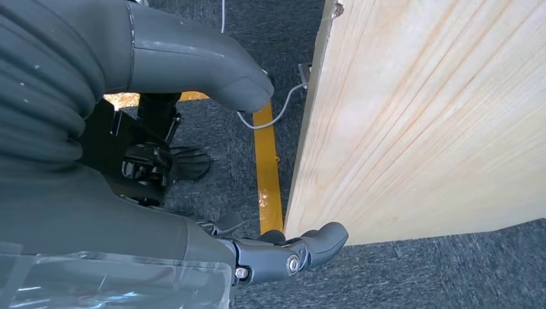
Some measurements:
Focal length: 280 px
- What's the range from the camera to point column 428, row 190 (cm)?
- I'd say 35.9 cm.
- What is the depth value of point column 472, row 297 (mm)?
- Looks like 663 mm.
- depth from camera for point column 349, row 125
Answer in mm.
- 197 mm or so.
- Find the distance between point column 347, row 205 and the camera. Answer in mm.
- Approximately 379 mm.
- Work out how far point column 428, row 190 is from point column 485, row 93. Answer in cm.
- 21.0 cm or so.
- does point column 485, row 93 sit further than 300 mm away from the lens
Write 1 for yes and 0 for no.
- 0
